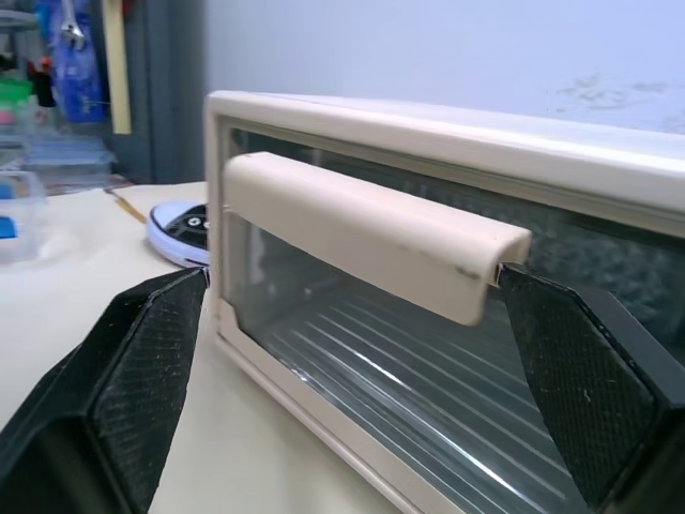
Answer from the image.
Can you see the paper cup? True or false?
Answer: False
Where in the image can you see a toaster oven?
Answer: (450,269)
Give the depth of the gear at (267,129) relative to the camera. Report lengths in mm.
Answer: Can't see any gear
